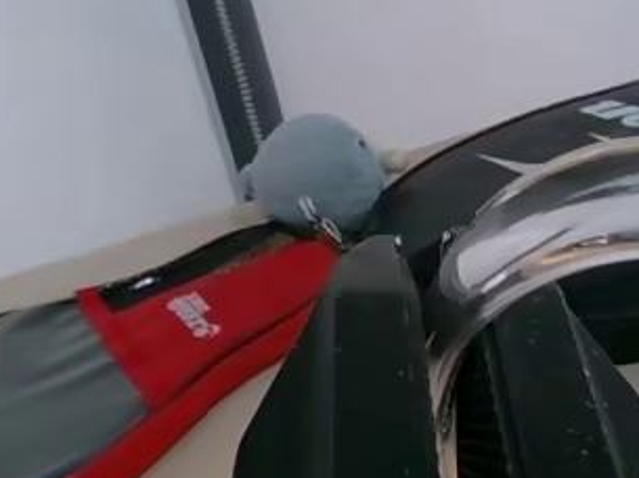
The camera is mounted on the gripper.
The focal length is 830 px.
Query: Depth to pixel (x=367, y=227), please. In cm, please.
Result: 42.7 cm.
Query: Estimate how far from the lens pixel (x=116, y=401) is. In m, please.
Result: 0.348 m.
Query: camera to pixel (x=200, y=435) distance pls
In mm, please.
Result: 342 mm.
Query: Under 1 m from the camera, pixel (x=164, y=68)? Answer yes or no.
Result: Yes.
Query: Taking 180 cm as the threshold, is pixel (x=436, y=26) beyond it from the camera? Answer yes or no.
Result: No.
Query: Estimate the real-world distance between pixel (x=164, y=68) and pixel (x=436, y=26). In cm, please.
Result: 25.0 cm.
